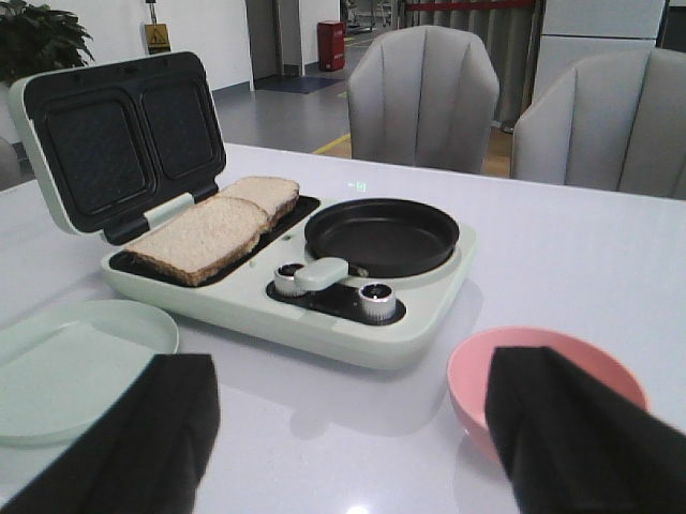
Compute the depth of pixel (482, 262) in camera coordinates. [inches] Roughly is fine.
25 in.
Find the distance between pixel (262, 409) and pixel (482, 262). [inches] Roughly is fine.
13 in.
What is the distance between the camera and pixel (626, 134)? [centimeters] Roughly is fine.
121 cm.
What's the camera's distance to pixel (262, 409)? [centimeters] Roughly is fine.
43 cm.
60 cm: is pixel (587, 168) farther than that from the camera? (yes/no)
Yes.
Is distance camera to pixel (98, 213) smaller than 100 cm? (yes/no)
Yes.
